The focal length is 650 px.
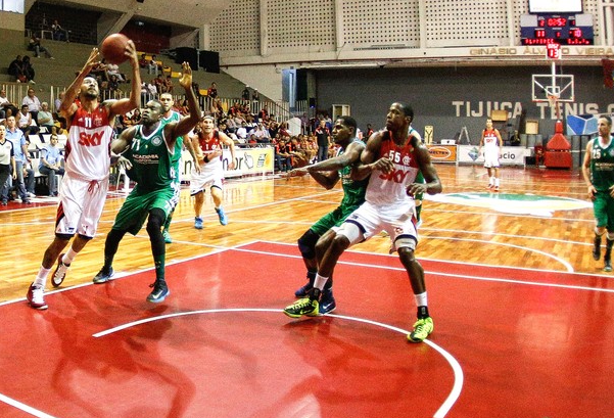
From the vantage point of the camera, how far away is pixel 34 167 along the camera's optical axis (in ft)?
50.1

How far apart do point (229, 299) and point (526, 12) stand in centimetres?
2711

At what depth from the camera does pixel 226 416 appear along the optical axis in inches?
139

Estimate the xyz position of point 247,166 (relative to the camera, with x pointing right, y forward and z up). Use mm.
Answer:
(-1955, 21563, 1418)

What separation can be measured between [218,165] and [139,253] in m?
2.81

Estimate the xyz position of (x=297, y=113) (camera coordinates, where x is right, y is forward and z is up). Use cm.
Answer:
(-46, 3311, 483)

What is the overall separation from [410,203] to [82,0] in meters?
25.1

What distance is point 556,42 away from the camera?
28.5 m

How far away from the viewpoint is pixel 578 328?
523 centimetres

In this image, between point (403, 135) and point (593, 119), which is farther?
point (593, 119)

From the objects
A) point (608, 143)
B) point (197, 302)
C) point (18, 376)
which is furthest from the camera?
point (608, 143)

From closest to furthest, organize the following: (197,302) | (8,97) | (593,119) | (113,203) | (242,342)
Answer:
(242,342) → (197,302) → (113,203) → (8,97) → (593,119)

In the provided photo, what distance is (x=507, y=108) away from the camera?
31273mm

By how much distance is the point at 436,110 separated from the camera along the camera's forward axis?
32.3 metres

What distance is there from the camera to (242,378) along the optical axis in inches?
162

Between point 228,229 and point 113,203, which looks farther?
point 113,203

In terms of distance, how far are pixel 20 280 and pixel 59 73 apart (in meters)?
18.6

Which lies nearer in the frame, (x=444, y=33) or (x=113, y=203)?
(x=113, y=203)

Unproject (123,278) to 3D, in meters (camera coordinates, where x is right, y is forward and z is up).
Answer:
(-1.93, 6.88, -0.73)

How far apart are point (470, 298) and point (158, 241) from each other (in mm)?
2970

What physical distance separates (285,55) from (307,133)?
165 inches

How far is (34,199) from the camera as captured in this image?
14.5 metres

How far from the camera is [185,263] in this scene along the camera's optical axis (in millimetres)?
7746
